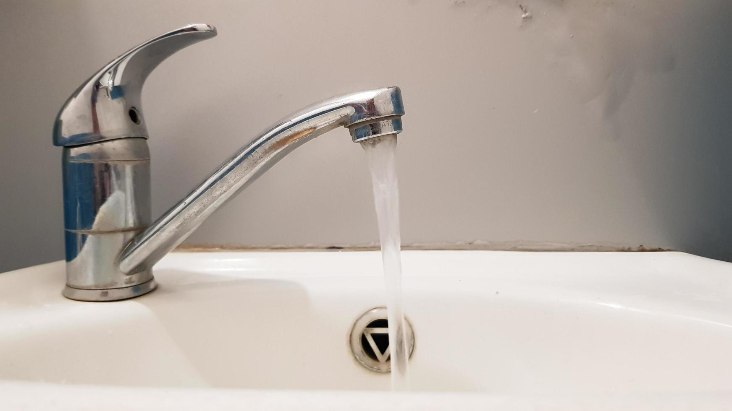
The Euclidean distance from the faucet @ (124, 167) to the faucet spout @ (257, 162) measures 7.3 cm.
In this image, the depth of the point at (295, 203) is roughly 36.2 cm.
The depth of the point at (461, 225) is 35.8 cm.
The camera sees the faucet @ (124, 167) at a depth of 28.2 cm.
